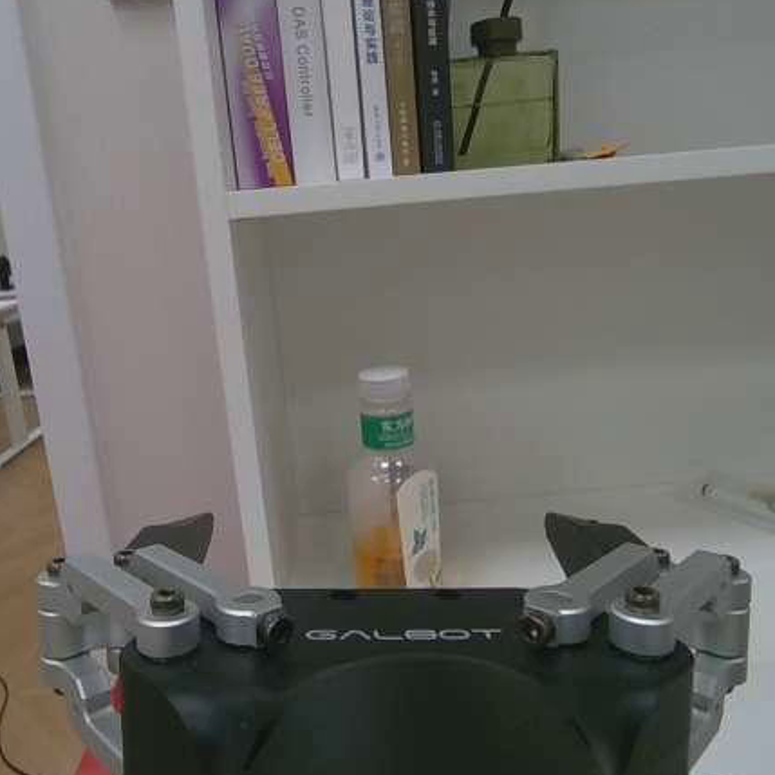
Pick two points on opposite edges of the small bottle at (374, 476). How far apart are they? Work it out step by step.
Physical span: about 4.7 cm
Endpoints: (349, 476), (409, 476)
Span in pixels = 409 - 349 = 60 px
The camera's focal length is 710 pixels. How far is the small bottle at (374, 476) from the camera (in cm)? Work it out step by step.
Distance = focal length * physical span / span in pixels = 710 * 4.7 / 60 = 55.6 cm
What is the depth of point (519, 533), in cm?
69.5
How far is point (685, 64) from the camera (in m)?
0.677
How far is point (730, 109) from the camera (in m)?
0.687
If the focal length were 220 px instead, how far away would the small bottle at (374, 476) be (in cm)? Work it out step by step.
Distance = focal length * physical span / span in pixels = 220 * 4.7 / 60 = 17.2 cm
